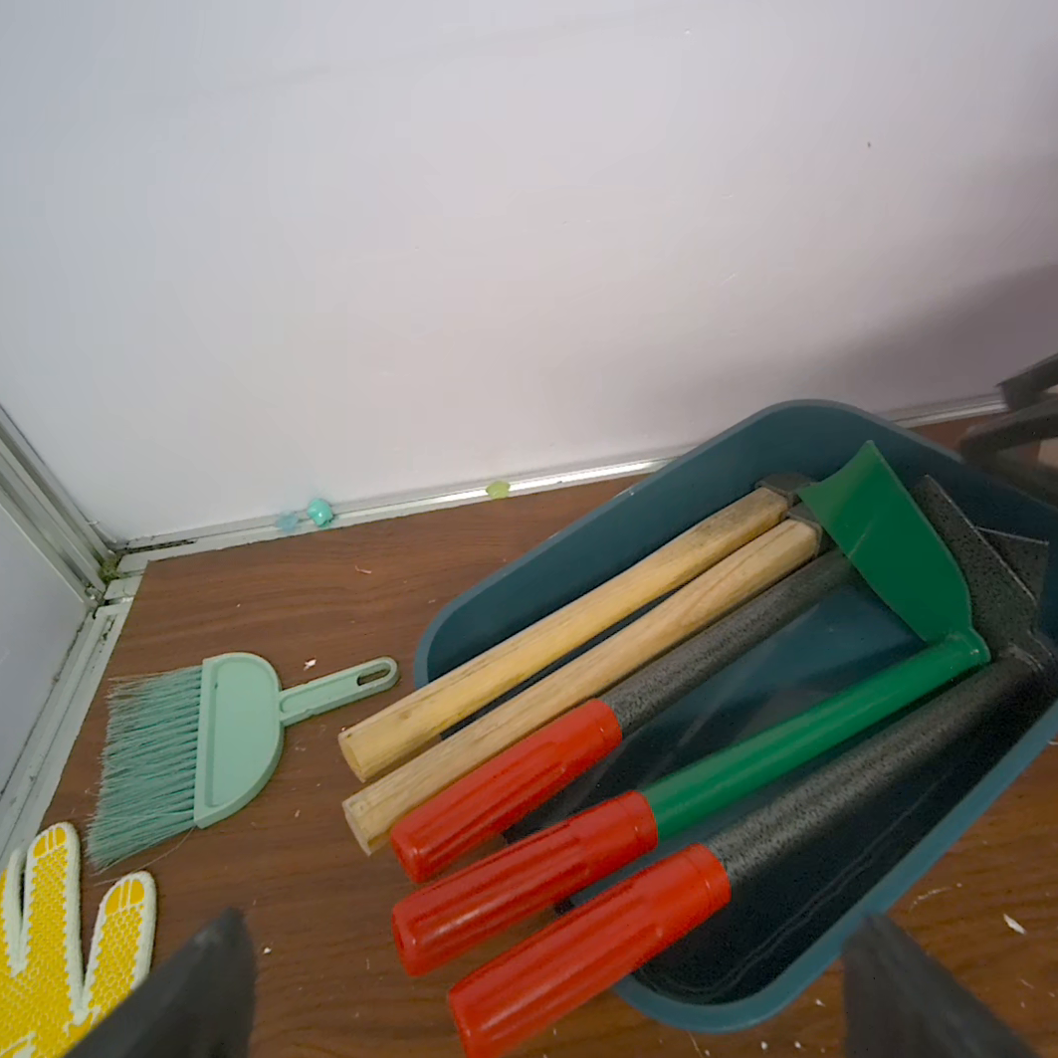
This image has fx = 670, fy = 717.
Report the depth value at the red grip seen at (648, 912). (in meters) The red grip seen at (648, 912) lies at roughly 0.238 meters from the camera.
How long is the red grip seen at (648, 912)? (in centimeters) In the real world, the longest dimension of the red grip seen at (648, 912) is about 10.8 centimeters.
